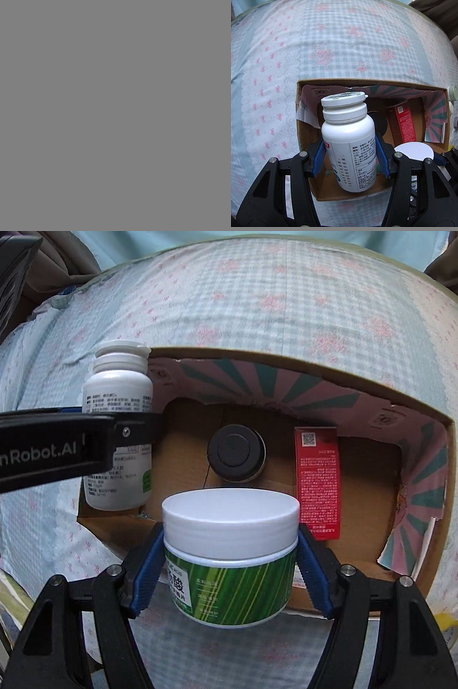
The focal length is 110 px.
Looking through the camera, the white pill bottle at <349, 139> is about 0.078 m away.
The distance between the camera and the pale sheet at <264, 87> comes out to 0.194 m.
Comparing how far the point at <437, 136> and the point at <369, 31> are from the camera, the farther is the point at <369, 31>.
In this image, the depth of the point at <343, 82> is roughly 0.131 m.
